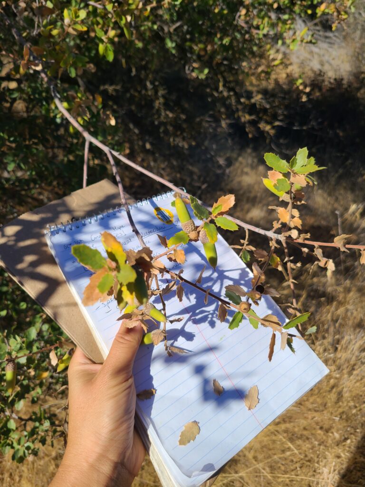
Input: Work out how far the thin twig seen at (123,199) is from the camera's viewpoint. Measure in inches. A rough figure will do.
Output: Approx. 15 in
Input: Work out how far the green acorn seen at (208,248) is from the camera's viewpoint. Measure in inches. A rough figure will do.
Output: Approx. 13 in
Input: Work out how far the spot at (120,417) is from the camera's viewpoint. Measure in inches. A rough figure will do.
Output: Approx. 16 in
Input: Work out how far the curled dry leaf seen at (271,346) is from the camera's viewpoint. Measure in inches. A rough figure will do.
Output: Approx. 14 in
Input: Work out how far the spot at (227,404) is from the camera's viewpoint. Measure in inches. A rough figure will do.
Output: Approx. 16 in
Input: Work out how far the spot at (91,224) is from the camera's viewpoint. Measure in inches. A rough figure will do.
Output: Approx. 19 in
